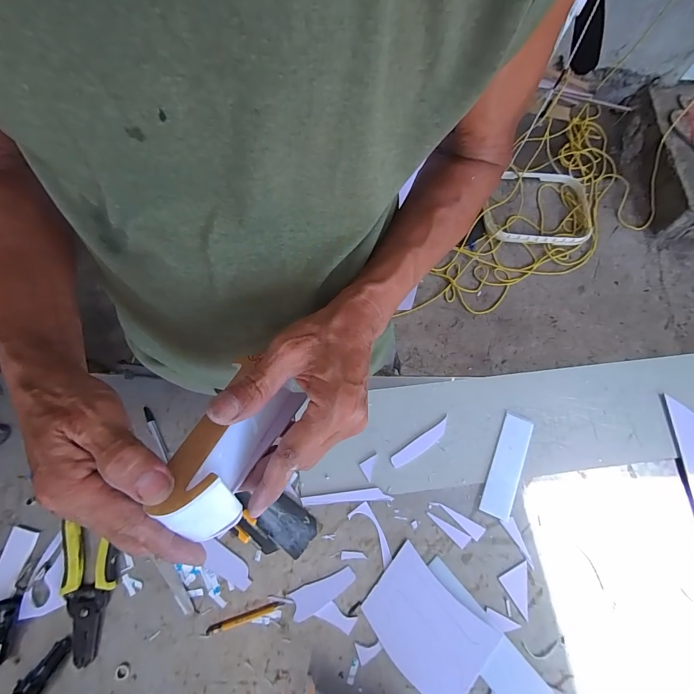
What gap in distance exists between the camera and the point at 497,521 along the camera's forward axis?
1.488 ft

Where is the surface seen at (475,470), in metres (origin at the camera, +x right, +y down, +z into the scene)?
(0.170, 0.163, 0.472)

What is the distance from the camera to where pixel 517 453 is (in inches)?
18.77

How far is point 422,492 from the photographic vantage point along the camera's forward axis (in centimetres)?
46.4

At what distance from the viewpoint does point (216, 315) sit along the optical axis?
0.278m

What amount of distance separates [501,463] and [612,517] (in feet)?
0.494

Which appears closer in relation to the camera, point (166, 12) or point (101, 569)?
point (166, 12)

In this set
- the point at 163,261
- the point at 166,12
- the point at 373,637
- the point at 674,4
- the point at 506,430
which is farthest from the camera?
the point at 674,4

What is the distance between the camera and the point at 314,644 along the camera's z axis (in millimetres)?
415

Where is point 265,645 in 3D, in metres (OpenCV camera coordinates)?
(-0.094, 0.345, 0.413)

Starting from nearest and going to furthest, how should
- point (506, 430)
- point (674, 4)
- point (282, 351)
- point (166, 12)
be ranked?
1. point (166, 12)
2. point (282, 351)
3. point (506, 430)
4. point (674, 4)

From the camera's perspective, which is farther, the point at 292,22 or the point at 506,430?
the point at 506,430

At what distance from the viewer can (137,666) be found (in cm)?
40.3

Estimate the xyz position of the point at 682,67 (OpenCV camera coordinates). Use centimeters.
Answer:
(129.5, -108.0, 137.9)

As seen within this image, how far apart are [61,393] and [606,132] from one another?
2.083 m

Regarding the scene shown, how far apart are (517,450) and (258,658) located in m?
0.401

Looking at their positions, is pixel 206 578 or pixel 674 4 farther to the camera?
pixel 674 4

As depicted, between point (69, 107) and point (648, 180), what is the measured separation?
6.428 feet

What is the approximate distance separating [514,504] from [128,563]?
1.589ft

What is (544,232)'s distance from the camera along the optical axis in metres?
1.469

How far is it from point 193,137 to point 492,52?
16.8 cm

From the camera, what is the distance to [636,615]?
43.2 cm

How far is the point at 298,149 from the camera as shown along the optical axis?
20.8 centimetres
